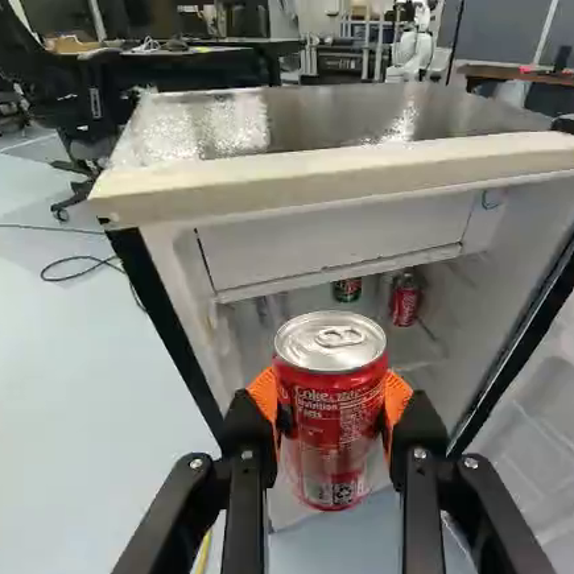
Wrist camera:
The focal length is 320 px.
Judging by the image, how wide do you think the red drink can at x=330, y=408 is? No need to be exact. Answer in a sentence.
Edge to edge, the red drink can at x=330, y=408 spans 5 cm.
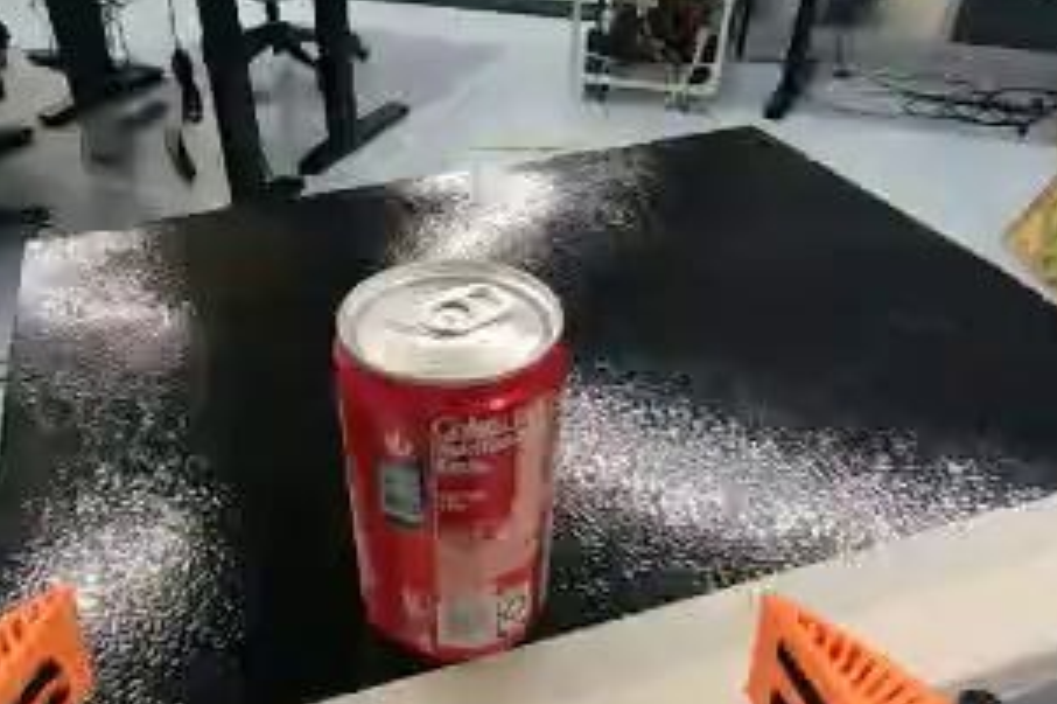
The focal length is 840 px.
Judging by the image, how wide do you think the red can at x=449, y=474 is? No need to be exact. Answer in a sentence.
Edge to edge, the red can at x=449, y=474 spans 5 cm.
